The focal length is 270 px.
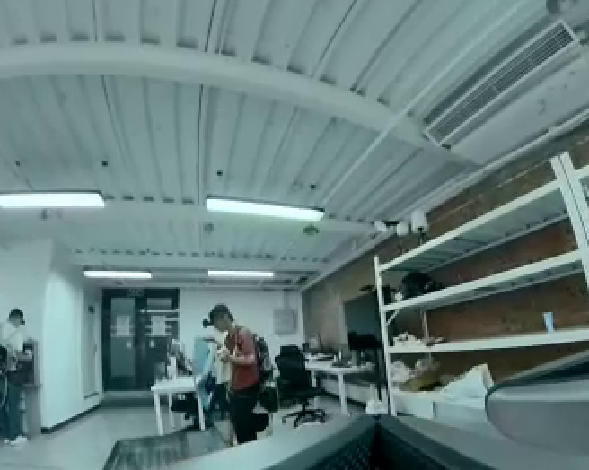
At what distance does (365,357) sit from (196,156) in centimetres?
325.3

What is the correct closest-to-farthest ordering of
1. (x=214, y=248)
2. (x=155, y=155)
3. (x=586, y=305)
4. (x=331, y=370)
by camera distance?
(x=586, y=305) < (x=155, y=155) < (x=331, y=370) < (x=214, y=248)

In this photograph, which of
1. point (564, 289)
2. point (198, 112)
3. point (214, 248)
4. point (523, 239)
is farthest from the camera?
point (214, 248)

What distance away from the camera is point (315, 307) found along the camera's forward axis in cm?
591.0

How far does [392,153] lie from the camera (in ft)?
8.55

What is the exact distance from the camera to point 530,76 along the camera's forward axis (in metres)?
1.20

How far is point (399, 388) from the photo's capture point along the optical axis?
209.9 centimetres

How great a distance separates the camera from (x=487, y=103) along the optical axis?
4.962 ft

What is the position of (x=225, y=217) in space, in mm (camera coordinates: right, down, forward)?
(-941, -239, 3838)

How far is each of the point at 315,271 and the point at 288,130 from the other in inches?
149.91

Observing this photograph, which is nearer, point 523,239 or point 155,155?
point 523,239

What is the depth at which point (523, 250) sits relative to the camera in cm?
169.3

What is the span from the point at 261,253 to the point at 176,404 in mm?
3035

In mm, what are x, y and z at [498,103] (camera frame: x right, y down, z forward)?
(1322, -990, 1479)

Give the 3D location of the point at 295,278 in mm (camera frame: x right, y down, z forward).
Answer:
(1, 972, 6081)

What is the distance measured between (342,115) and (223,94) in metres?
0.90

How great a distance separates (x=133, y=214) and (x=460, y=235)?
374.5cm

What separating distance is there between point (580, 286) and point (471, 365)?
4.208 ft

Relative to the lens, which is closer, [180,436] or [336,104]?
[180,436]

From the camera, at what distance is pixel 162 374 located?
370.0cm

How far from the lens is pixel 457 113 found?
1740 millimetres

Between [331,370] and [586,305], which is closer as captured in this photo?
[586,305]

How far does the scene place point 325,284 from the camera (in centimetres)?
552.3
